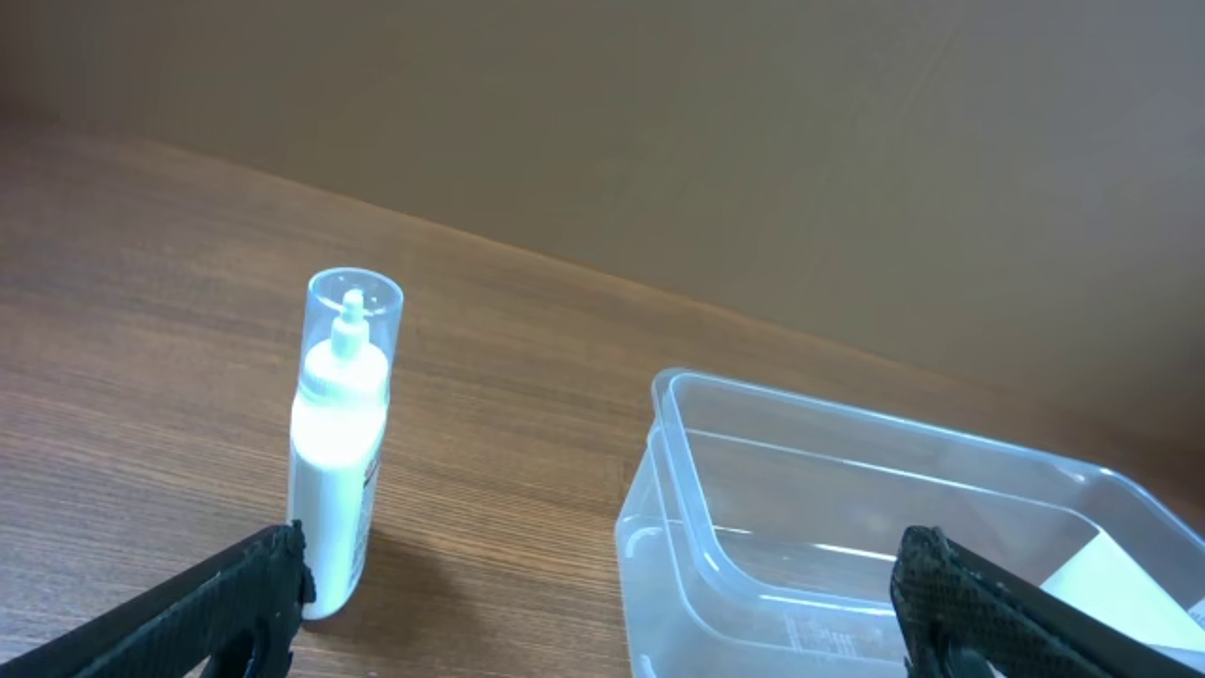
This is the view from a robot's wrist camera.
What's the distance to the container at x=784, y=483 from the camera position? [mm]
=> About 346 mm.
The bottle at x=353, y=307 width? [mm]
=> I'd estimate 28 mm.
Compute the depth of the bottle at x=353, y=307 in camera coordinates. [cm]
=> About 19.8 cm from the camera.
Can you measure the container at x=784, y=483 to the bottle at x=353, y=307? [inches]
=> ~10.0 in
